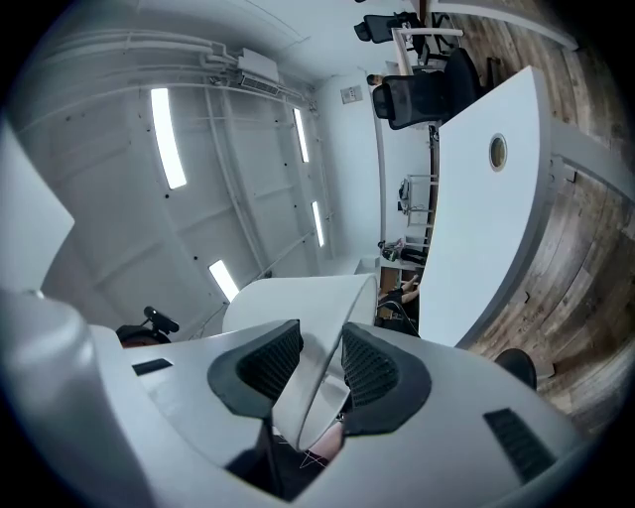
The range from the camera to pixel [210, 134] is 1.74 m.
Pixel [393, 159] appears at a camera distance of 3.24 m.
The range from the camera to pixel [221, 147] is 1.92 m.
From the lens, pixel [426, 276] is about 0.73 m away.
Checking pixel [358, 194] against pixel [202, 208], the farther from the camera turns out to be pixel [358, 194].
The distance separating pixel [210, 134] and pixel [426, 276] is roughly 3.24 m.
